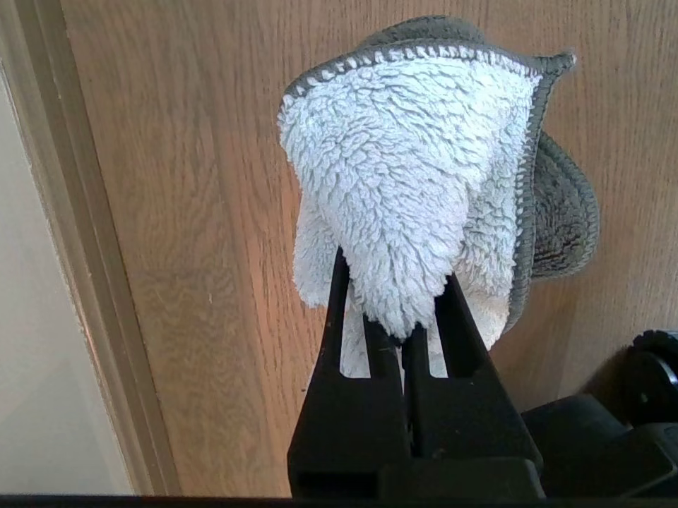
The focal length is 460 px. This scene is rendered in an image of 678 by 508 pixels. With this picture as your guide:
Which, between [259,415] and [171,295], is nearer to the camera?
[171,295]

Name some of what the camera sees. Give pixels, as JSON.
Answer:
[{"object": "cloth", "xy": [412, 190]}]

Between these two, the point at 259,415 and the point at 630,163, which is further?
the point at 259,415

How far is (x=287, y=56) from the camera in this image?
41.5 centimetres

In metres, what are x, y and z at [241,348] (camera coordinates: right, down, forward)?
(-0.116, 0.112, 0.544)

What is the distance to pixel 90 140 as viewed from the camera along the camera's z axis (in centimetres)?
43.9

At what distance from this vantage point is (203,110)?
43.4cm

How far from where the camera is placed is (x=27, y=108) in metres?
0.37

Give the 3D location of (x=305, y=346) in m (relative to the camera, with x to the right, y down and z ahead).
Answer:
(-0.040, 0.108, 0.540)

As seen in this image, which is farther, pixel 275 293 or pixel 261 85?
pixel 275 293

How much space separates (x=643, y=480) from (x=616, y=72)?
0.34 m

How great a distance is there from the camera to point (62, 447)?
1.419ft

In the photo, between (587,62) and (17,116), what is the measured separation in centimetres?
48.0

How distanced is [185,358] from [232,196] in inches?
8.43

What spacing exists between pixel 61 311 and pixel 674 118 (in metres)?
0.59

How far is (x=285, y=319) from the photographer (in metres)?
0.53

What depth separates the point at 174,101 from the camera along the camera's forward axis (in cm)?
43.1

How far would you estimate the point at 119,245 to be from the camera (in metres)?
0.49
